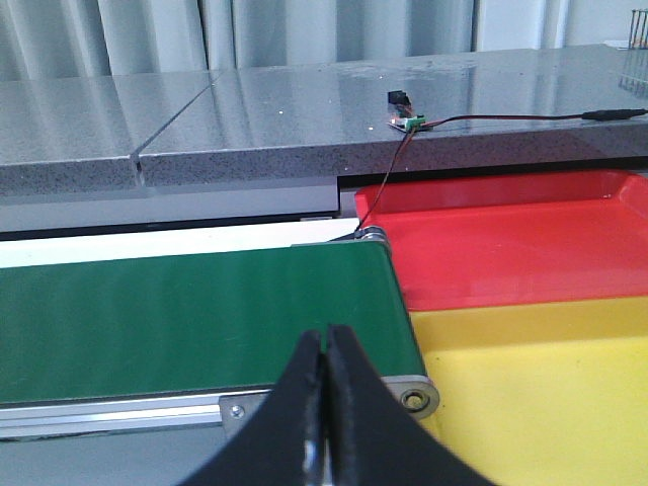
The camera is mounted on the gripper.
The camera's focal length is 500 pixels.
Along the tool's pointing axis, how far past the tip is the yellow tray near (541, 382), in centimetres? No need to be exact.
19 centimetres
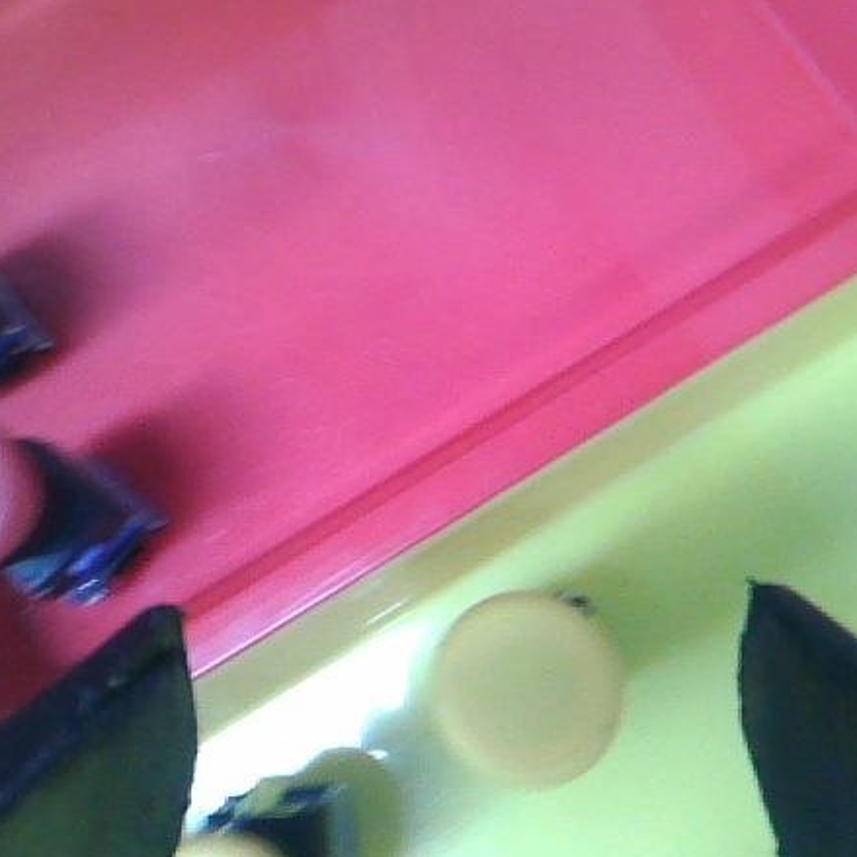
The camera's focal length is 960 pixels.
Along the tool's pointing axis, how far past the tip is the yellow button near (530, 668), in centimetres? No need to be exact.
6 centimetres
